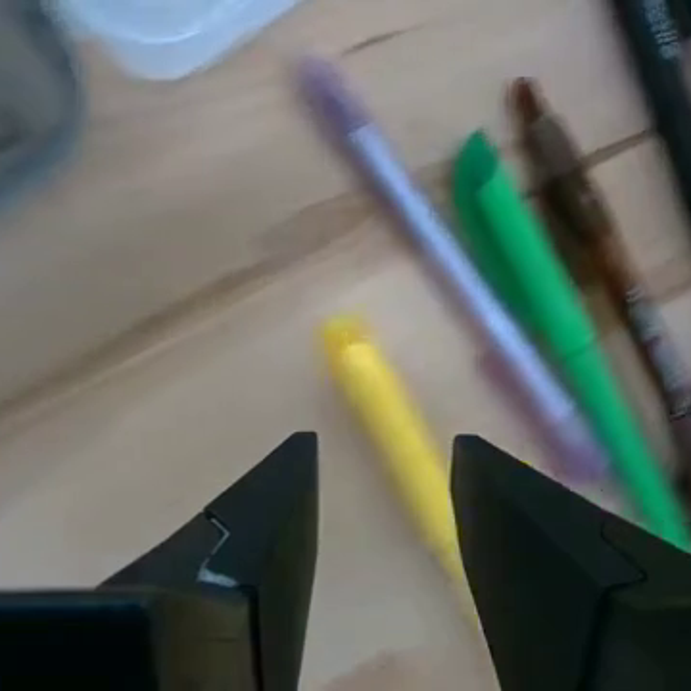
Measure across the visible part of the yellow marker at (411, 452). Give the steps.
Actual size ≈ 1.5 cm
Edges: (384, 468), (434, 440)
Size in pixels = √((434 - 384)² + (468 - 440)²) = 57 px
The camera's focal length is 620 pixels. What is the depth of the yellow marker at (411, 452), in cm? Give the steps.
Distance from the camera = focal length × actual size / size in pixels = 620 × 1.5 / 57 = 16.3 cm
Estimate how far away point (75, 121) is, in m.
0.151
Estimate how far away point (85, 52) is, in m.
0.152
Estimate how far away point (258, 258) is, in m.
0.158
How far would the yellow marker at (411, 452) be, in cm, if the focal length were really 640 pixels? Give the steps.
Distance from the camera = focal length × actual size / size in pixels = 640 × 1.5 / 57 = 16.8 cm
